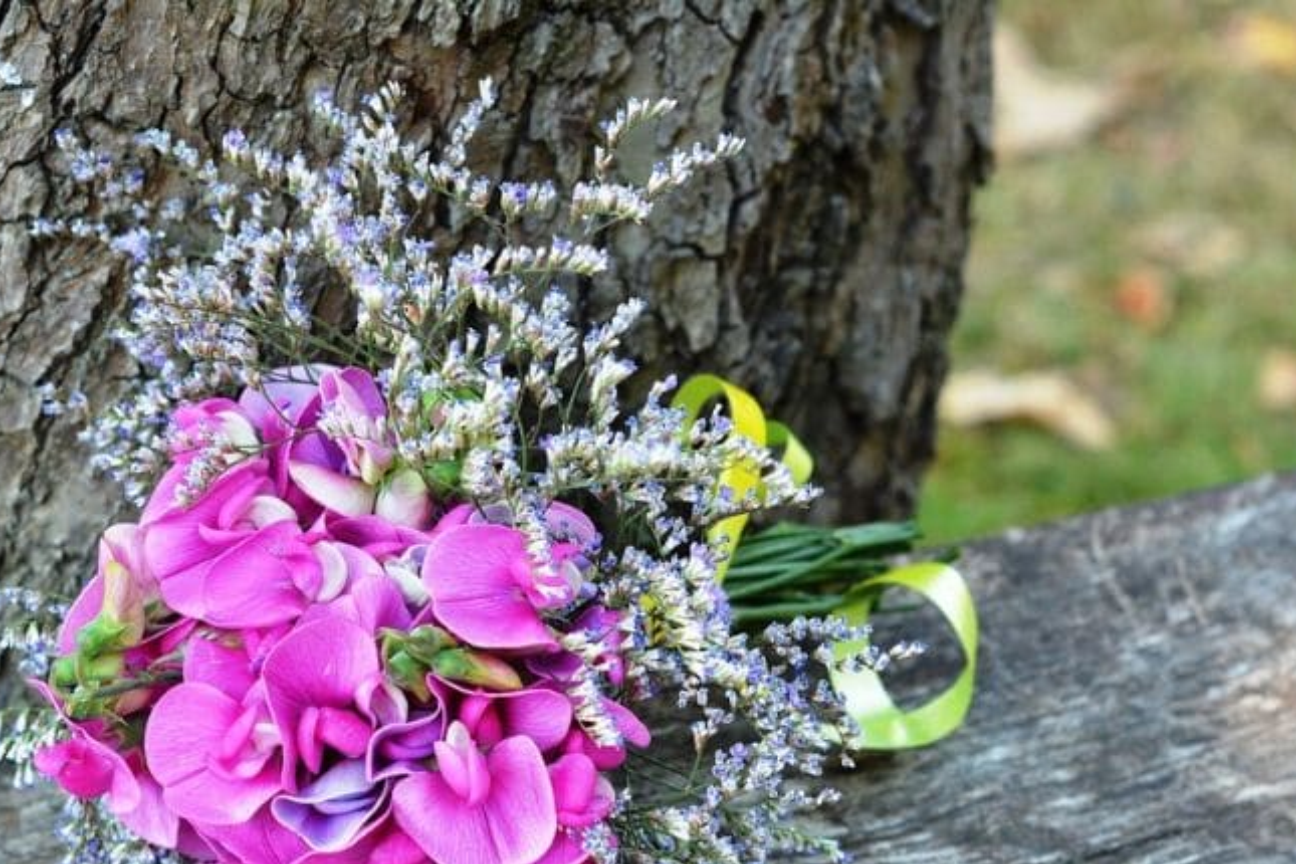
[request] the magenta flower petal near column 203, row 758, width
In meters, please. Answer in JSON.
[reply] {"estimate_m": 0.036}
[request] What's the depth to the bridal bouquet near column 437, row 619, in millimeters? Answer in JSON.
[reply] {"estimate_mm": 676}
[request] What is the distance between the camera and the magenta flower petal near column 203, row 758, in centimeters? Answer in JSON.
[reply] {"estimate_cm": 67.5}
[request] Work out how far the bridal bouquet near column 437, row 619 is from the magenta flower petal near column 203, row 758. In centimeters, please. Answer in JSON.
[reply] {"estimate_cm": 6.6}
